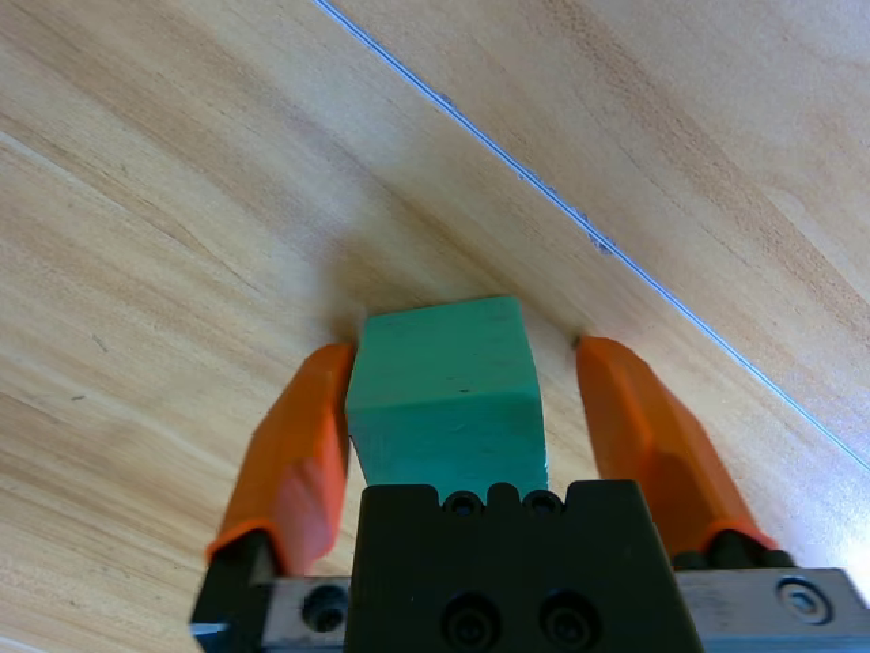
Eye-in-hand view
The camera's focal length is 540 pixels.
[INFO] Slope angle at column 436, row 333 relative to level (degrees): 88
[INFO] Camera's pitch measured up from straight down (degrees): 31
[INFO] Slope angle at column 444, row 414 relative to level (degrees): 11
